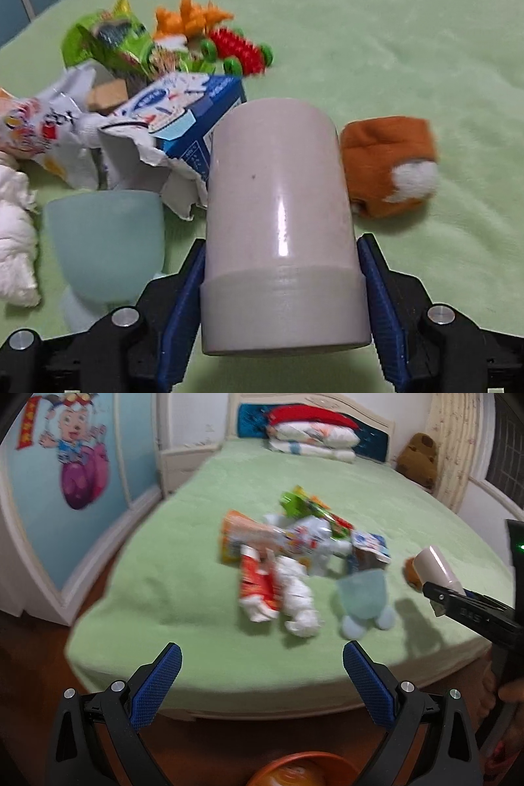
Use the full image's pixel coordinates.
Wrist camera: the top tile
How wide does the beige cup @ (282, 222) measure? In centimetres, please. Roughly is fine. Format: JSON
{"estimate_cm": 4}

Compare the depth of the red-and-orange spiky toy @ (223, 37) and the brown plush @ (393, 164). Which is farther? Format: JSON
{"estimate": "red-and-orange spiky toy"}

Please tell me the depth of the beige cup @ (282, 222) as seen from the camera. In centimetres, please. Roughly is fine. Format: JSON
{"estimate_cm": 9}

